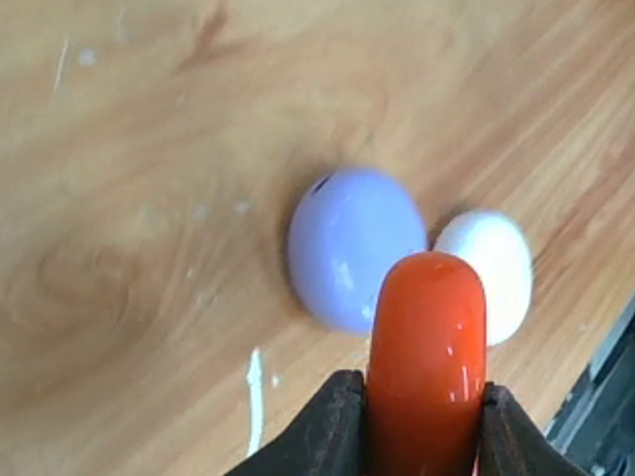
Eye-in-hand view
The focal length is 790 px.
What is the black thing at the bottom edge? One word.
Gripper
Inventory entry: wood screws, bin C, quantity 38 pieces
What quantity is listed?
38 pieces
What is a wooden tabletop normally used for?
Putting things on
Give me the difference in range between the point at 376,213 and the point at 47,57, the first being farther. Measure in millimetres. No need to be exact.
45 millimetres
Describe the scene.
A black gripper at the bottom of the view is around a glossy orange-red object with a rounded end. Behind it, a smooth bluish-purple rounded object and a white one sit side by side on a wood-grained surface. A dark area is visible past the surface's edge at the lower right.
